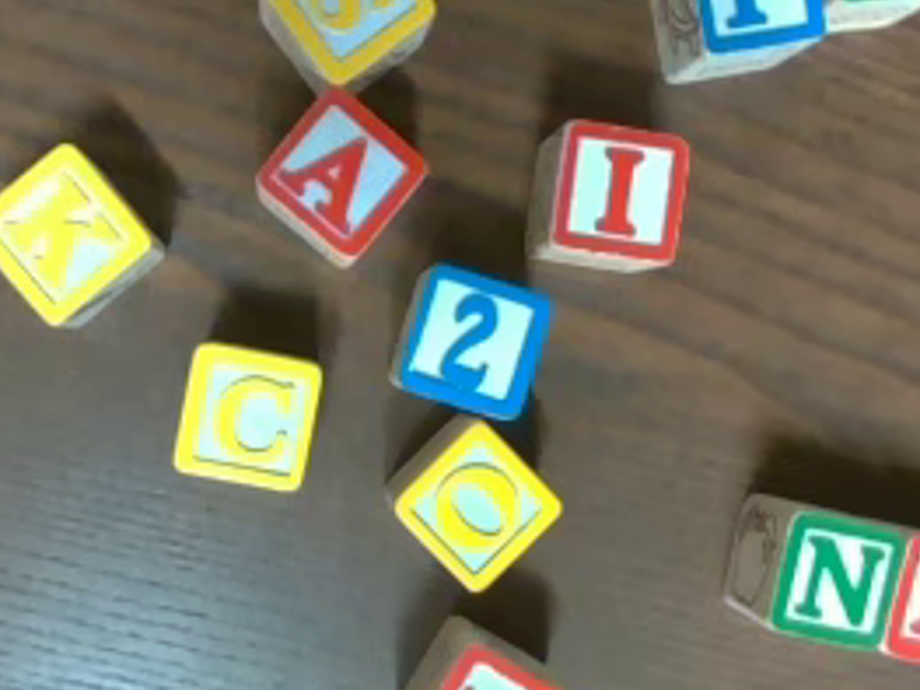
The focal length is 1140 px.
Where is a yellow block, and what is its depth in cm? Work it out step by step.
Location: (253, 390)
Opposite edges: (236, 480), (260, 352)
Apparent size = √((260 − 236)² + (480 − 352)²) = 130 px
Actual size ≈ 2.9 cm
Distance from the camera = focal length × actual size ÷ apparent size = 1140 × 2.9 ÷ 130 = 25.4 cm
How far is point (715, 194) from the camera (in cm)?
29.4
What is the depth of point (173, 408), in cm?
28.7
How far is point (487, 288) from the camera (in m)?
0.261
